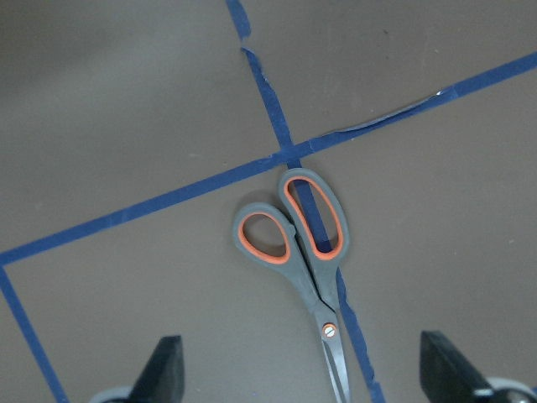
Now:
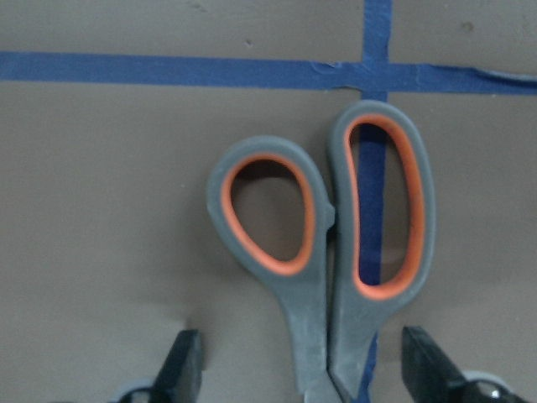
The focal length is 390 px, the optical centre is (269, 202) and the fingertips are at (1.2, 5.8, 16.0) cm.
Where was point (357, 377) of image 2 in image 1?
[335, 298]
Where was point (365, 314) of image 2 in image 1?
[326, 267]
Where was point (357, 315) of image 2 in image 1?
[322, 269]
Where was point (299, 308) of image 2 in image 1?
[294, 275]
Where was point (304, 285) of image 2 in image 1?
[293, 264]
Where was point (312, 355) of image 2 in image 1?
[309, 295]
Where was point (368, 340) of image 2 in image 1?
[333, 279]
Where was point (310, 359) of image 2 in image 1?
[309, 296]
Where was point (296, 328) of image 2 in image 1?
[296, 285]
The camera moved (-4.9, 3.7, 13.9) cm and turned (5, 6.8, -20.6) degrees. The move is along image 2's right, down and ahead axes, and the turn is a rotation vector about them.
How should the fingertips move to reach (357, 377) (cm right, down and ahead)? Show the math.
Match in image 1: (335, 298)
Lens distortion: small
Without the rotation = (335, 298) rotated by (-5, -6.8, 20.6) degrees = (246, 343)
Shift in x = 246 − 357 = -111 px
Pixels from centre = 246 − 269 = -23 px
Depth = (focal length × move right − pixels from centre × move ahead) ÷ shift = (390 × (-4.9) − (-23) × 13.9) ÷ (-111) = (-1911 − (-319.7)) ÷ (-111) = -1591.3 ÷ (-111) = 14.3 cm
Right of the camera = (x − centre x) × depth ÷ focal length = (357 − 269) × 14.3 ÷ 390 = 3.2 cm
Down from the camera = (y − centre y) × depth ÷ focal length = (377 − 202) × 14.3 ÷ 390 = 6.4 cm
From the fingertips = (right, down, depth) − fingertips = (3.2, 6.4, 14.3) − (1.2, 5.8, 16.0) = (2.0, 0.6, -1.7) cm
Between the fingers? maybe
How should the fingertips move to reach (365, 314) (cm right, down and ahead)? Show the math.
Match in image 1: (326, 267)
Lens distortion: small
Without the rotation = (326, 267) rotated by (-5, -6.8, 20.6) degrees = (248, 309)
Shift in x = 248 − 365 = -117 px
Pixels from centre = 248 − 269 = -21 px
Depth = (focal length × move right − pixels from centre × move ahead) ÷ shift = (390 × (-4.9) − (-21) × 13.9) ÷ (-117) = (-1911 − (-291.9)) ÷ (-117) = -1619.1 ÷ (-117) = 13.8 cm
Right of the camera = (x − centre x) × depth ÷ focal length = (365 − 269) × 13.8 ÷ 390 = 3.4 cm
Down from the camera = (y − centre y) × depth ÷ focal length = (314 − 202) × 13.8 ÷ 390 = 4.0 cm
From the fingertips = (right, down, depth) − fingertips = (3.4, 4.0, 13.8) − (1.2, 5.8, 16.0) = (2.2, -1.8, -2.2) cm
Between the fingers? no
